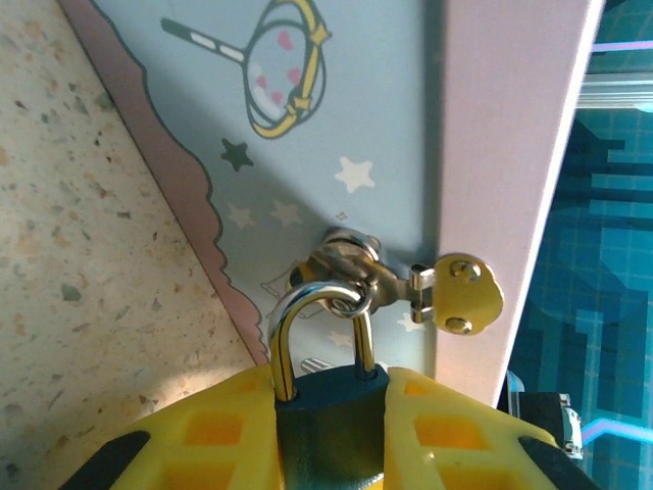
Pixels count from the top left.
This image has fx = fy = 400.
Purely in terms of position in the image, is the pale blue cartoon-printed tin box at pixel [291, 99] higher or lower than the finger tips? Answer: The pale blue cartoon-printed tin box at pixel [291, 99] is higher in the image.
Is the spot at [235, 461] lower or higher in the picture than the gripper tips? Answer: The spot at [235, 461] is lower in the picture.
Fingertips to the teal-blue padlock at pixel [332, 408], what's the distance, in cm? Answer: The gap is 1.8 centimeters.
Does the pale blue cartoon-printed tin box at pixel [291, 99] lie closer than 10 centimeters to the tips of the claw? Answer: Yes.
